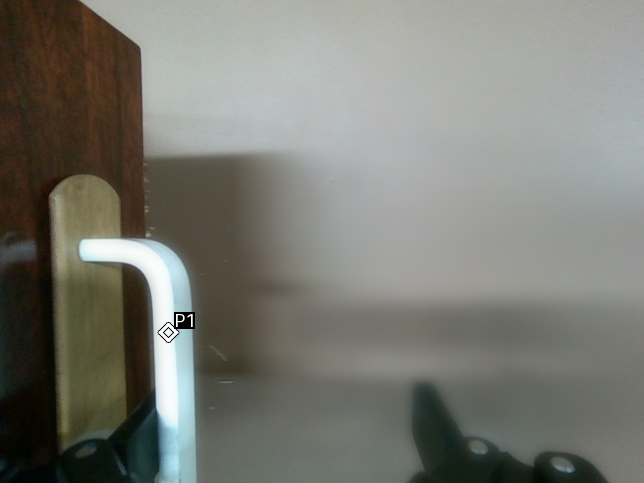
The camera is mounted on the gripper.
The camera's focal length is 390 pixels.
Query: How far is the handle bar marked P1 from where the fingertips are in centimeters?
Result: about 6.8 centimetres
